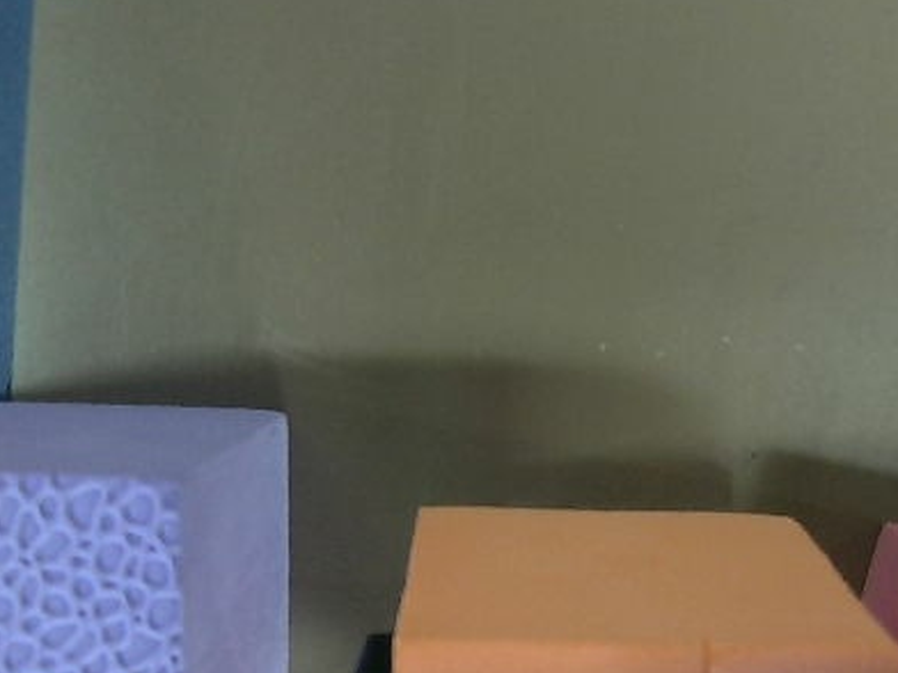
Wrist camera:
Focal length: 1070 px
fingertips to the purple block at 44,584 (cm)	8.0
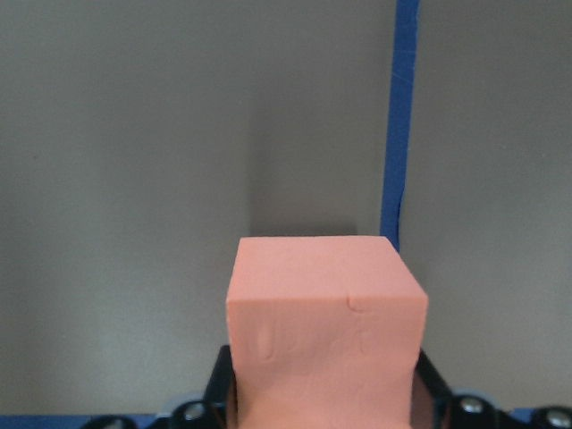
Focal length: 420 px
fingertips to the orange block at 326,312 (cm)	4.9
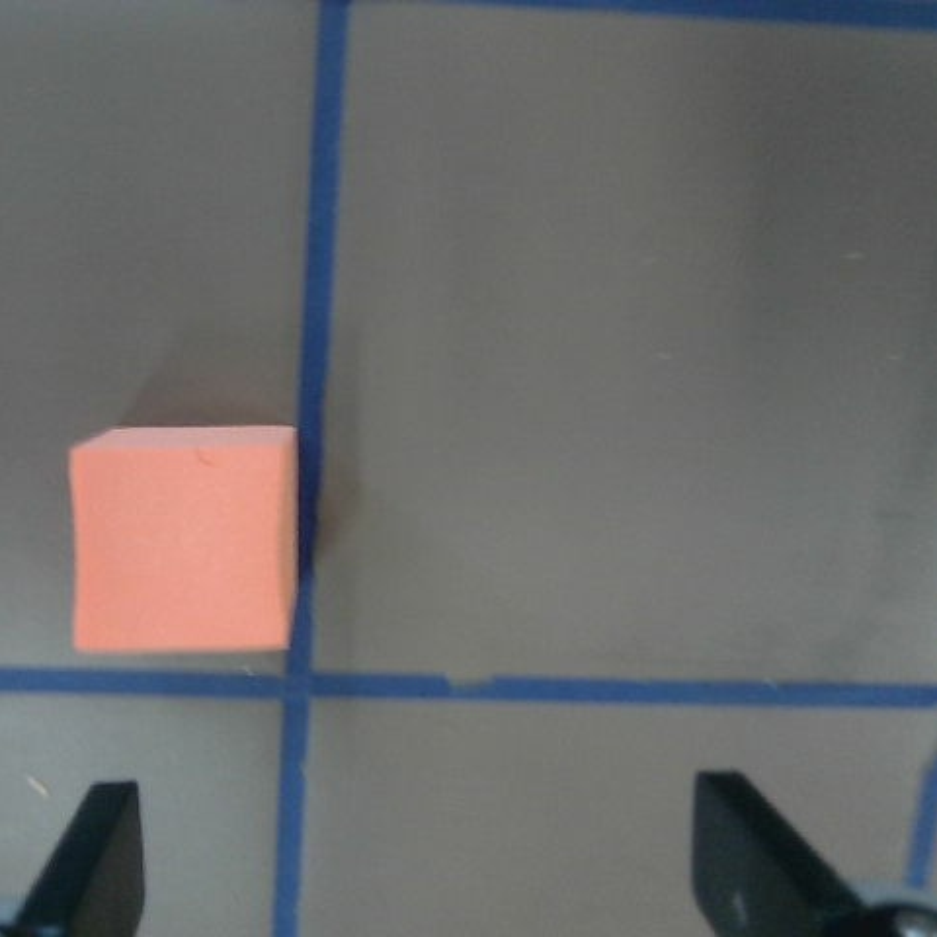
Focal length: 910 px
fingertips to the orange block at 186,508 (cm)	11.9
